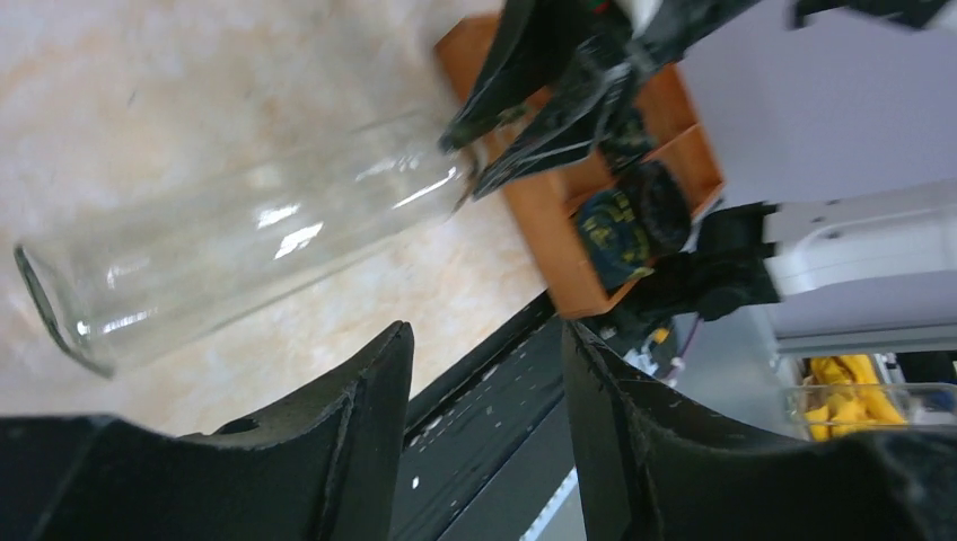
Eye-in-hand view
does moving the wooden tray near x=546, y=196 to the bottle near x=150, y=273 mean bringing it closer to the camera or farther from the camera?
closer
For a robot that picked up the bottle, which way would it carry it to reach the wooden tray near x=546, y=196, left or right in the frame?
right
